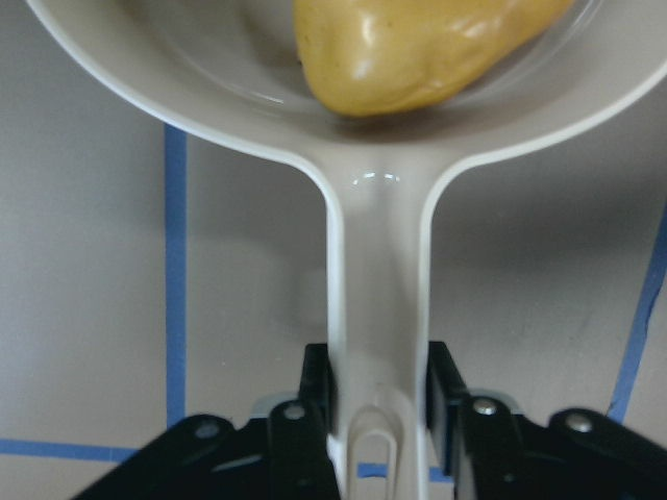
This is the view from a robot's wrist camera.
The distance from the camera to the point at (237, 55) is 18.4 centimeters.
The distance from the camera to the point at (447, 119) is 17.9 centimeters.
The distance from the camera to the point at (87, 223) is 23.1 centimeters.
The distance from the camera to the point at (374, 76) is 15.3 centimeters.
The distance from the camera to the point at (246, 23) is 18.2 centimeters.
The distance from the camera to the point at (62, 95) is 21.6 centimeters.
